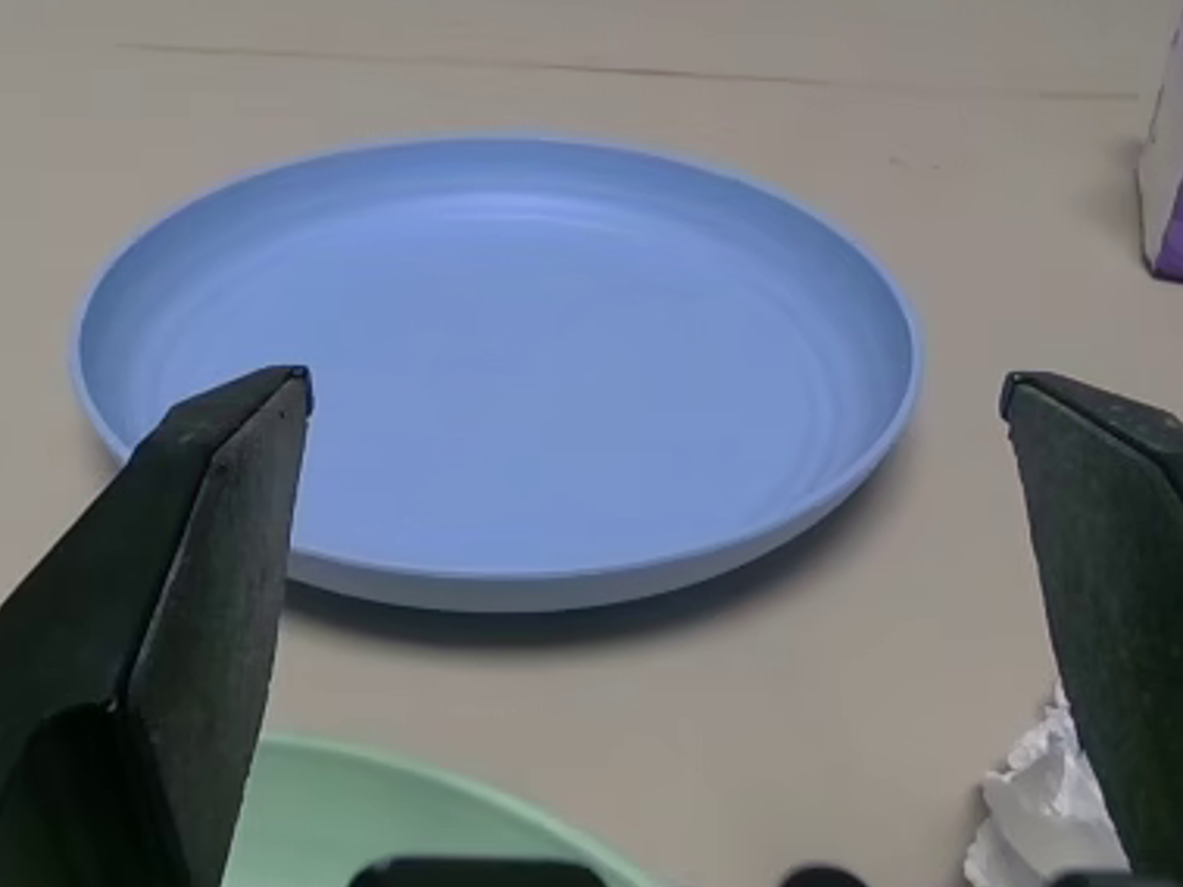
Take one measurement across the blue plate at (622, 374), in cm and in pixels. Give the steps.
Physical size ~ 17.4 cm
Opposite edges: (76, 374), (919, 374)
Size in the image = 919 - 76 = 843 px
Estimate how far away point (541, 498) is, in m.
0.25
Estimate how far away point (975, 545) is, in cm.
24.7
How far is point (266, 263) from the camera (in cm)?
32.4
